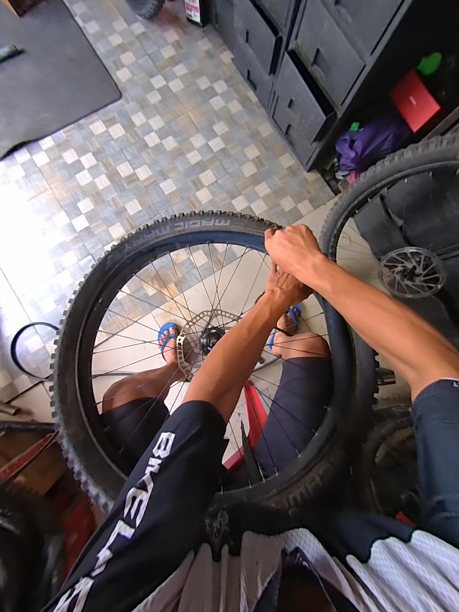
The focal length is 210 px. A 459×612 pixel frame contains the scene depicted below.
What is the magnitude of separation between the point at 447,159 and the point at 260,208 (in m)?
0.67

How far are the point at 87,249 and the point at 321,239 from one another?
108.5cm

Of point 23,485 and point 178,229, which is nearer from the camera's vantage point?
point 178,229

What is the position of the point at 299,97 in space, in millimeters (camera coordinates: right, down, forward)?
(280, -838, 832)

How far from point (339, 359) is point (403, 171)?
22.64 inches

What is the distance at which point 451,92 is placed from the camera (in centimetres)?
77.0

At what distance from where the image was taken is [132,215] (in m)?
1.03

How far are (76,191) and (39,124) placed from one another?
402mm

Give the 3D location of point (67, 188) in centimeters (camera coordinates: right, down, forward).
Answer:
(-79.0, -57.4, 101.3)

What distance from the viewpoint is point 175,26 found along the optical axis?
3.563ft

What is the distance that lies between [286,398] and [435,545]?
298 mm

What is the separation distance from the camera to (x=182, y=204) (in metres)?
1.03

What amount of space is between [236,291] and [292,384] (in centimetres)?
58.5

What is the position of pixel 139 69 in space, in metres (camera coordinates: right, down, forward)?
(-0.462, -1.220, 1.067)

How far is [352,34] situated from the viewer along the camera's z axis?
2.055 ft

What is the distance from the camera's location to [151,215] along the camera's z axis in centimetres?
103.0

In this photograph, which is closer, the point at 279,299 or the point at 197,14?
the point at 279,299

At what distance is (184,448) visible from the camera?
0.22 metres

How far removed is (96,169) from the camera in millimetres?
1022

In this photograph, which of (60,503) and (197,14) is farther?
(197,14)

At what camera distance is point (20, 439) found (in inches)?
32.79

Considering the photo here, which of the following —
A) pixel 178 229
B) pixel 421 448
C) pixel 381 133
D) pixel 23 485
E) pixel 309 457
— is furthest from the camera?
pixel 381 133

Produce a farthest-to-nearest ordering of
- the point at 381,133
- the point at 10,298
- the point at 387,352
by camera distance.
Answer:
the point at 10,298 → the point at 381,133 → the point at 387,352
